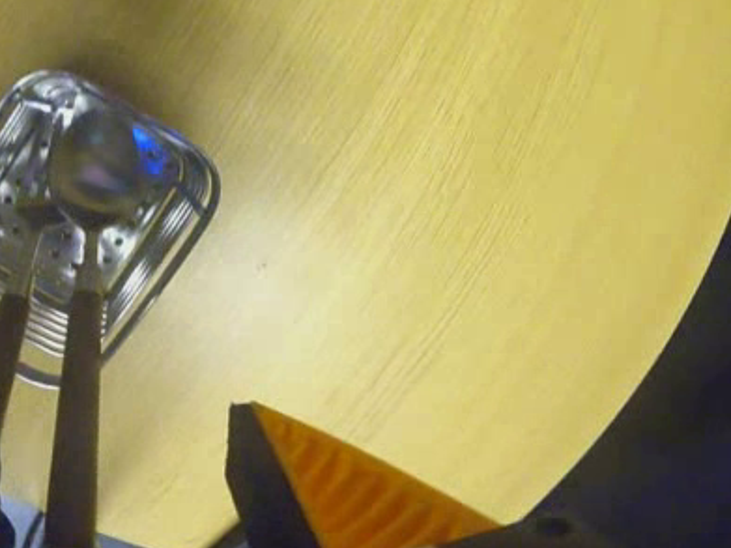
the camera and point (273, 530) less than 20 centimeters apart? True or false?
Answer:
True.
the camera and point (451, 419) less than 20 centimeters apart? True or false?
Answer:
False.
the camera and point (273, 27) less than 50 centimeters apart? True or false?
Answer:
True.
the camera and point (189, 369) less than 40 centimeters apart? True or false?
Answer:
True.
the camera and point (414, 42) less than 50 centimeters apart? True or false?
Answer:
True.
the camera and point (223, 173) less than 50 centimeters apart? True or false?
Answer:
True.
